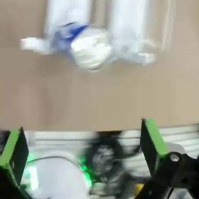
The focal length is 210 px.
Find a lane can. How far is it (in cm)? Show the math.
Pixel: (86, 43)
Edge pixels: (74, 61), (92, 25)
Apparent size = √((92 - 74)² + (61 - 25)²) = 40 px
Actual size ≈ 4.4 cm
Distance from the camera = focal length · actual size / apparent size = 210 · 4.4 / 40 = 23.1 cm
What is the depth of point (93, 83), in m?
0.391
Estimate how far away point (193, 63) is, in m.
0.453
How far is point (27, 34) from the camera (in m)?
0.338
